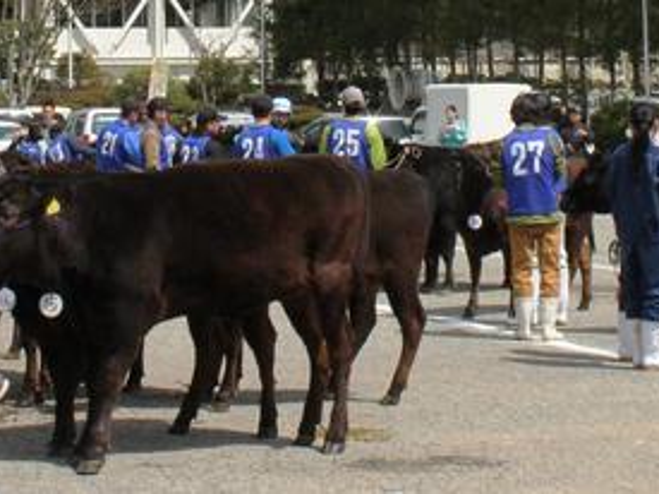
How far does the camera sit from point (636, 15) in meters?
65.9

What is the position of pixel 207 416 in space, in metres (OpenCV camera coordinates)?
(-0.67, 0.92, 12.03)

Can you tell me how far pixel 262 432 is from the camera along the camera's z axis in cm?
1113

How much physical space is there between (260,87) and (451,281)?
58.4 metres

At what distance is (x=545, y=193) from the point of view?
15419mm

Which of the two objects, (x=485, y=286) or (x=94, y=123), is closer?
(x=485, y=286)

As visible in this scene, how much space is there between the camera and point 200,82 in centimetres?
7876

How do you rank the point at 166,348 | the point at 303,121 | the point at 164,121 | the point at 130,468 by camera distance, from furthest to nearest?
the point at 303,121, the point at 164,121, the point at 166,348, the point at 130,468

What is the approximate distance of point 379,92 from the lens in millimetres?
78060

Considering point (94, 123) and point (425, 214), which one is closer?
point (425, 214)

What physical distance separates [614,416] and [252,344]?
2089mm

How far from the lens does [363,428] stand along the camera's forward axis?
11.5 metres

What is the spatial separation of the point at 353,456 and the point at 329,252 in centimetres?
99

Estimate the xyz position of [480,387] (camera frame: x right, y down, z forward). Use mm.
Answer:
(910, 845, 13288)

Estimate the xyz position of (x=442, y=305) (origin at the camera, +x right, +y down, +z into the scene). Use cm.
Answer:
(97, 51, 1901)

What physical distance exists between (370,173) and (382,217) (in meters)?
0.25

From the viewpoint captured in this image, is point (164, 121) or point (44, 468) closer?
point (44, 468)

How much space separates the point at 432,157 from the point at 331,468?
345 inches

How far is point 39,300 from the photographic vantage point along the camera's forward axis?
10088mm

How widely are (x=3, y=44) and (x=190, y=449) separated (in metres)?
66.8

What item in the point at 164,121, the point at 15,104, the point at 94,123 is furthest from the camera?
the point at 15,104

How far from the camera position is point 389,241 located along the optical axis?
12203 mm

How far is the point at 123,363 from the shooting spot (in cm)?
1006
